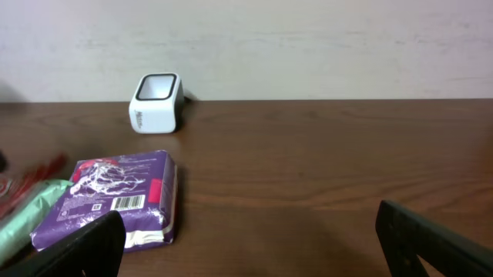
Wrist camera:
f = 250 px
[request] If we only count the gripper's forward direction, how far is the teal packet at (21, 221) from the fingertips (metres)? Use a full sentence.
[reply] Projected onto the approach axis, the distance from the fingertips to the teal packet at (21, 221) comes to 0.137 metres.
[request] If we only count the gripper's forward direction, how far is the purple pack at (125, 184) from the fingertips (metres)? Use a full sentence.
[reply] Projected onto the approach axis, the distance from the fingertips to the purple pack at (125, 184) comes to 0.160 metres.
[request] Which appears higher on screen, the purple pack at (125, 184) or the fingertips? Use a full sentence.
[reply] In the photo, the purple pack at (125, 184) appears higher than the fingertips.
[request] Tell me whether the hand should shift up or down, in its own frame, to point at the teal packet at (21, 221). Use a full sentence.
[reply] In the end effector's frame, pointing straight at the teal packet at (21, 221) requires the gripper to move down.
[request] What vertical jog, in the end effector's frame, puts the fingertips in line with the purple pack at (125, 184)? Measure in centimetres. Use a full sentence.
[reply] The TCP, moving up or down in the end effector's frame to center on the purple pack at (125, 184), needs to go 9.3 centimetres down.
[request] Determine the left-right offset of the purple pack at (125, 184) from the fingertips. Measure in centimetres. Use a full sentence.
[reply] The side offset from the fingertips to the purple pack at (125, 184) works out to 13.4 centimetres to the left.
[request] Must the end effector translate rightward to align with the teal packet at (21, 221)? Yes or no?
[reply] No.
